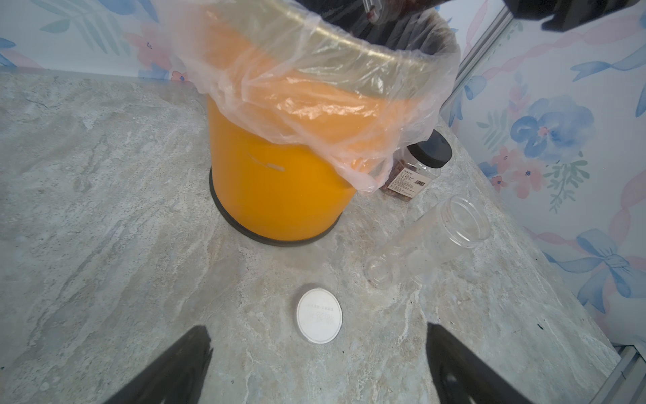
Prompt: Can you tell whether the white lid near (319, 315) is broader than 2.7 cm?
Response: Yes

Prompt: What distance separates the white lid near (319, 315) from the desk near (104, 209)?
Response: Roughly 30.1 cm

